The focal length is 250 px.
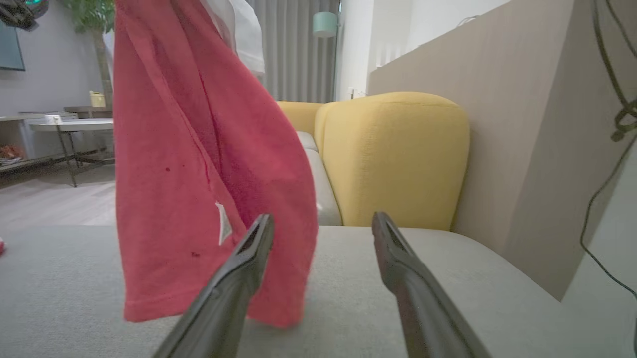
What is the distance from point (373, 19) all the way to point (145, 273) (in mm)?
2014

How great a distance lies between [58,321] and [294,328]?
0.278m

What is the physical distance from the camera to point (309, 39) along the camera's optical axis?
3.451 metres

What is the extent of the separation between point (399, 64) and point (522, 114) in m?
0.860

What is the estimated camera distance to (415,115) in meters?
0.587

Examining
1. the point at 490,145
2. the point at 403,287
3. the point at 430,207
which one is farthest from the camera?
the point at 430,207

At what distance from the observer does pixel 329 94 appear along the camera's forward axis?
3.656m

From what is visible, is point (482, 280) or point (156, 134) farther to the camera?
point (482, 280)

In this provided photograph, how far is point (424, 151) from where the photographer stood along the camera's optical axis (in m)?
0.604

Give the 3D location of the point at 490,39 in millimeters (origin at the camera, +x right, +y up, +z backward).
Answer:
(420, 342, -591)

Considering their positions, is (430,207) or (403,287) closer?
(403,287)

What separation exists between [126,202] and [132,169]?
0.026m

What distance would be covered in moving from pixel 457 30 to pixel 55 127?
2.443 metres

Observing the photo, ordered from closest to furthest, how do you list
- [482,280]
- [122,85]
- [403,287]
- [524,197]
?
1. [403,287]
2. [122,85]
3. [482,280]
4. [524,197]

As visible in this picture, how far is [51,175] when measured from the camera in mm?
2050

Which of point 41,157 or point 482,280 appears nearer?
point 482,280

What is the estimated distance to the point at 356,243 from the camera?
0.475 m

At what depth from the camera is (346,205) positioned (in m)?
0.733

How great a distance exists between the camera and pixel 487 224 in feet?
1.846

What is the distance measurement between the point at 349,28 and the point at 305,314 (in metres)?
2.880

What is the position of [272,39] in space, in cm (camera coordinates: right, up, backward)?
(-63.2, 194.7, -343.7)

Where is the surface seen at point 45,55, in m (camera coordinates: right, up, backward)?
(-2.584, 1.166, -2.186)

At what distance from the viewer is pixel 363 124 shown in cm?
64.2
